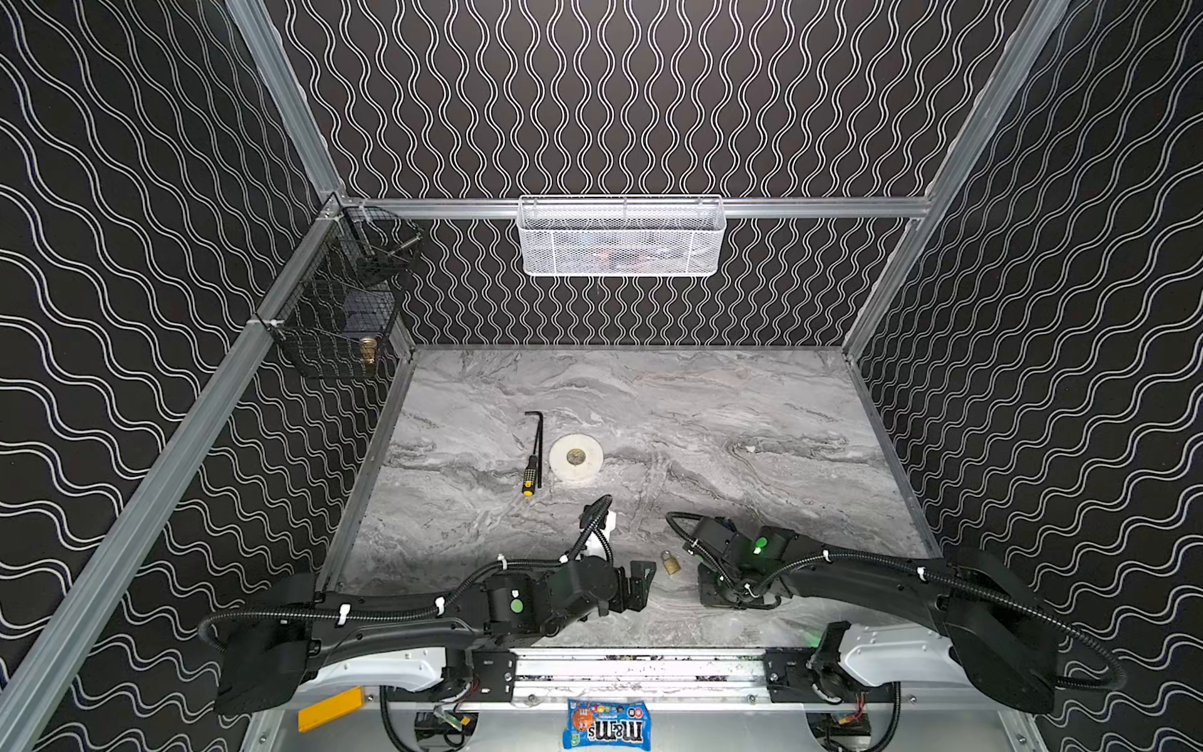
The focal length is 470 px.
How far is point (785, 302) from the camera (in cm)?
116.0
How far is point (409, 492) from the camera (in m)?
0.97
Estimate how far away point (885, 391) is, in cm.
112.7
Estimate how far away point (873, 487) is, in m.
0.97
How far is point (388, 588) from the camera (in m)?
0.85
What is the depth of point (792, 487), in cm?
98.7
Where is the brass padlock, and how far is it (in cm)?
(672, 566), 87.4 cm
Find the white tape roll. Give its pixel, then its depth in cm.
(561, 467), 99.5 cm
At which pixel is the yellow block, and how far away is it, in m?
(350, 700), 0.725 m
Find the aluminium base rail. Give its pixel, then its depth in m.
(539, 676), 0.770 m
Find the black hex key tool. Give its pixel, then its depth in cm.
(534, 467), 98.9 cm
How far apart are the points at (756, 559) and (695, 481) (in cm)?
37.7
